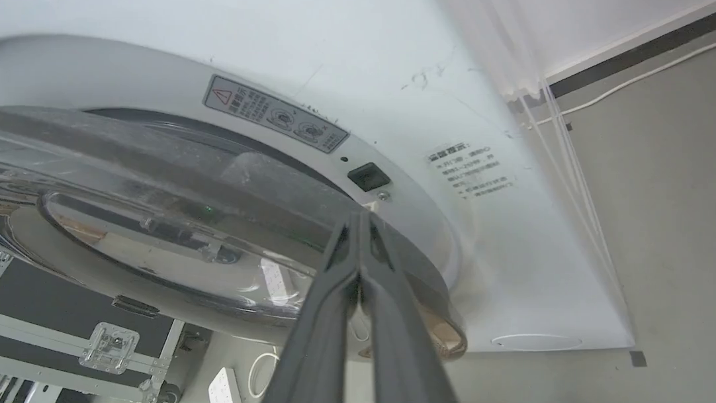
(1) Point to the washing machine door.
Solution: (128,172)
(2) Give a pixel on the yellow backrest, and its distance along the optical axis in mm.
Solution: not in the image
